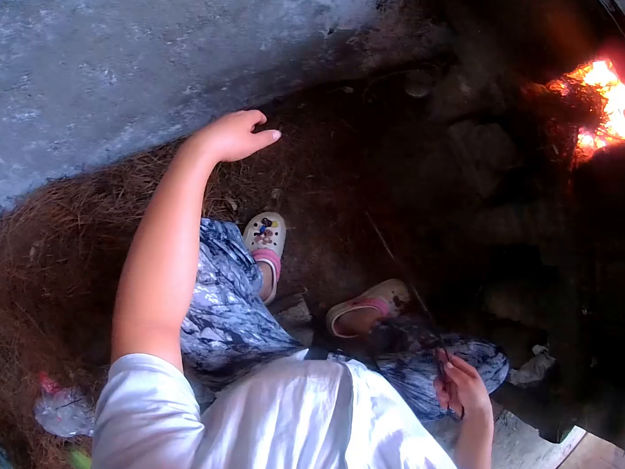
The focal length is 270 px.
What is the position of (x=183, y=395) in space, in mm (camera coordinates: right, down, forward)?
(-114, 144, 193)

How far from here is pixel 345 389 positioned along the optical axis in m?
0.253

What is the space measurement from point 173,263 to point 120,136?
0.593m

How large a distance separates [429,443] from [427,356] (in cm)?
27.4

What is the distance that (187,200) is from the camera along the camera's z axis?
0.828 ft

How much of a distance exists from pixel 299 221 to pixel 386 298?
12.98 inches

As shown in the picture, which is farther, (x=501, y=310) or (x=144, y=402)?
(x=501, y=310)

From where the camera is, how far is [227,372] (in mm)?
377

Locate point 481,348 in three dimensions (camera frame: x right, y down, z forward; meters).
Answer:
(0.347, 0.226, 0.441)

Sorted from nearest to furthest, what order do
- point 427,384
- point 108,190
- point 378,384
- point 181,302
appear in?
point 181,302 → point 378,384 → point 427,384 → point 108,190

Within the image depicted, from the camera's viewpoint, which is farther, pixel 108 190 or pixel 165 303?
pixel 108 190

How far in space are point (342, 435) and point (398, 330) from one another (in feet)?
1.406

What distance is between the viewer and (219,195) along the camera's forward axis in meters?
0.779

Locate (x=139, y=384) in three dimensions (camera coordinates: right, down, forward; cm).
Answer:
(-14.4, 12.7, 17.0)

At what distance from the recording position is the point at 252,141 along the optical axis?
307 millimetres

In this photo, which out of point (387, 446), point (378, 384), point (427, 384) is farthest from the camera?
point (427, 384)

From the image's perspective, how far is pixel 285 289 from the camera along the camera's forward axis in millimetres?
784

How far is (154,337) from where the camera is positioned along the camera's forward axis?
22.6 centimetres

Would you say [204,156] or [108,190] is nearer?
[204,156]

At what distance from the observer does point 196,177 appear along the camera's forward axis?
0.256 metres

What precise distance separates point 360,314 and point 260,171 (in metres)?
0.484

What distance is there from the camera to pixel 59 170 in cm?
53.2

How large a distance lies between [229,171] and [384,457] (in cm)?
76.3
